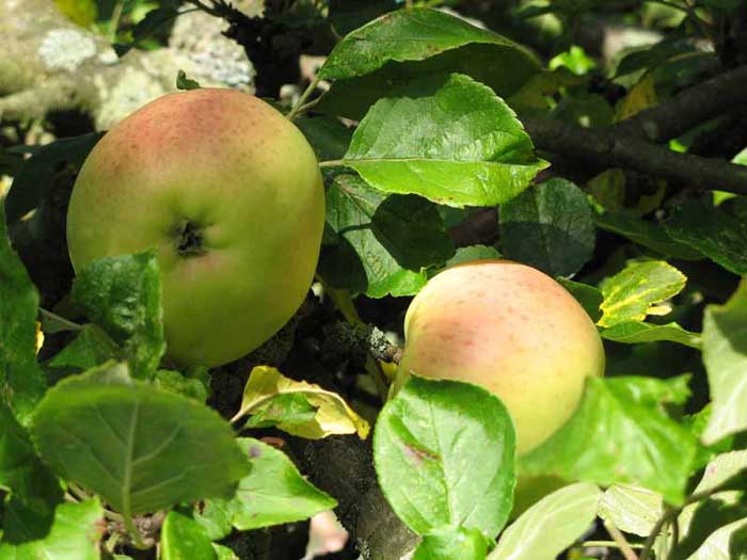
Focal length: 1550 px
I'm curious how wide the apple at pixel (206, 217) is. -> 7.5 centimetres.
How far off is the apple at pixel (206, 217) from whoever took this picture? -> 43.2 centimetres.
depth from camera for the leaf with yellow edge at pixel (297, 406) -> 43.8 centimetres.
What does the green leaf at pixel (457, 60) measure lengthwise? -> 7.2 centimetres.
